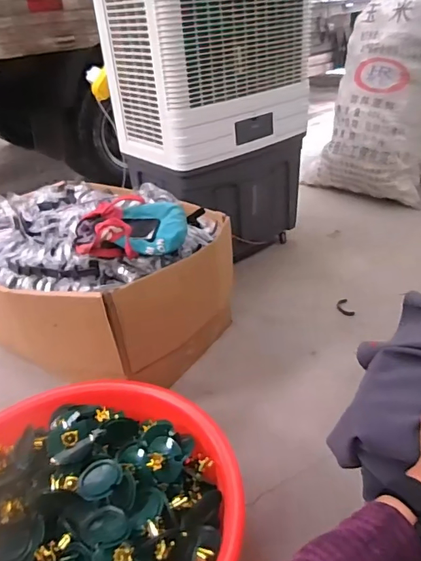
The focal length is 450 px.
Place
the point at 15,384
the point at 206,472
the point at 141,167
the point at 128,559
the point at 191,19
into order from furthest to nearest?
the point at 141,167 → the point at 15,384 → the point at 191,19 → the point at 206,472 → the point at 128,559

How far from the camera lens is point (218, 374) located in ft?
3.969

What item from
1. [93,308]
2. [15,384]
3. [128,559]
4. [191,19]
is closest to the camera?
[128,559]

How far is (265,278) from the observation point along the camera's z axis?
1.577 metres

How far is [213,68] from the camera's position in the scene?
4.015ft

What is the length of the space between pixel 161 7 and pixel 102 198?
1.673 ft

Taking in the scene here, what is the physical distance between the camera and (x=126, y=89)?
1.336m

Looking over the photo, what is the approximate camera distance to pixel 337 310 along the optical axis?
1394mm

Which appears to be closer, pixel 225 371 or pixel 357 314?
pixel 225 371

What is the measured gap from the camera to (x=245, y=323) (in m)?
1.400

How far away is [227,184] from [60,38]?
3.439 ft

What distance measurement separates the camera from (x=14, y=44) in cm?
175.1

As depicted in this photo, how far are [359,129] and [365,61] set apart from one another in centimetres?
27.1

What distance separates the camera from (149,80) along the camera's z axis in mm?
1245

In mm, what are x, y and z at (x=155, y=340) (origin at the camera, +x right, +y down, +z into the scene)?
(-130, 140, 1047)

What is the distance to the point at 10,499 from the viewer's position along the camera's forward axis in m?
0.746

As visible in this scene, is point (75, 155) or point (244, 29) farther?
point (75, 155)

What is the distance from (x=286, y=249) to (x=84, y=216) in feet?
2.829

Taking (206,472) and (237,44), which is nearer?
(206,472)

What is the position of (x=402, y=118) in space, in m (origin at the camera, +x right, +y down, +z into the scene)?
(0.796, -0.671, 1.852)

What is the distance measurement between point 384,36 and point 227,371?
1.507 meters

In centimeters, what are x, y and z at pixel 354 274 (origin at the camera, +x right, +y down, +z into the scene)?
(48.9, -1.9, 151.3)

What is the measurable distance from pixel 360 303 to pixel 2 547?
1.108m
